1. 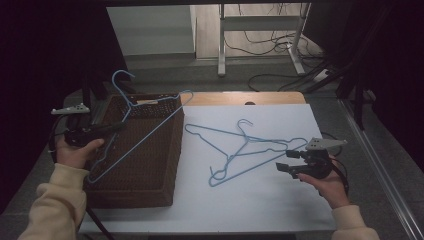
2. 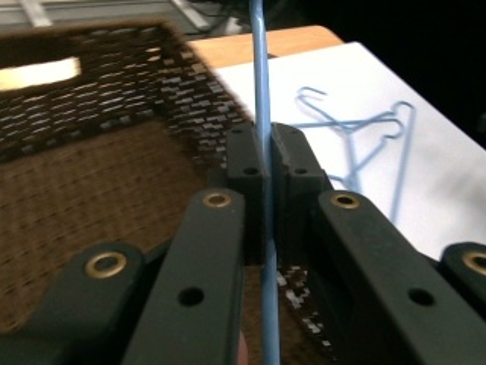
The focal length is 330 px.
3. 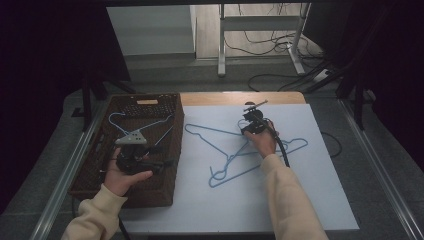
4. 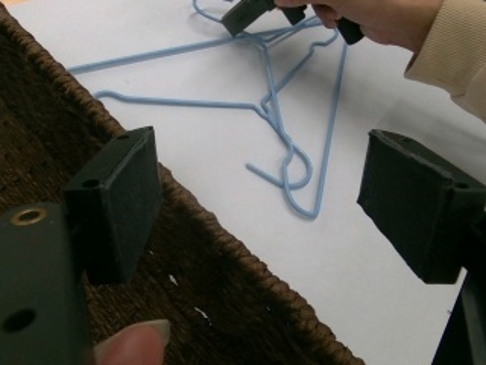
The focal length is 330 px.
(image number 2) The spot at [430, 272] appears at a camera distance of 2.3 inches.
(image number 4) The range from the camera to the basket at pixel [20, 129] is 10.1 inches.
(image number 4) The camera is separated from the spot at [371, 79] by 16.4 inches.
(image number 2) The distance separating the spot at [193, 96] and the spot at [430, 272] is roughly 11.7 inches.
